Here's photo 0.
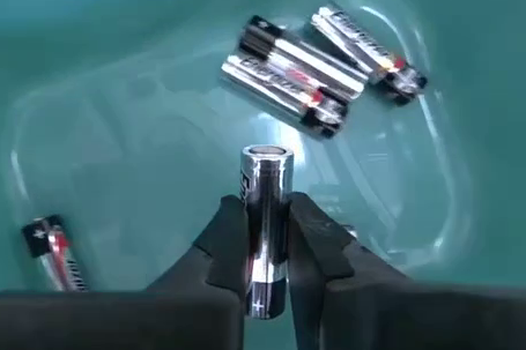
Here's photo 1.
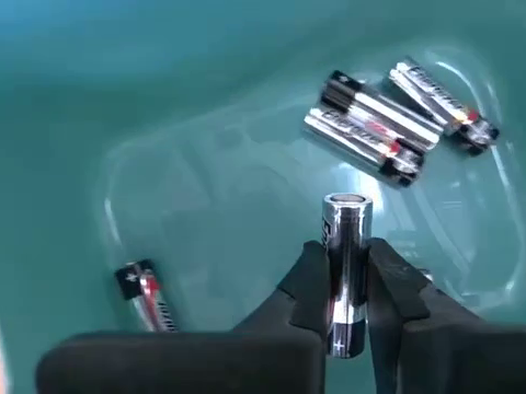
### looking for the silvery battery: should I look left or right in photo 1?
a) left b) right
b

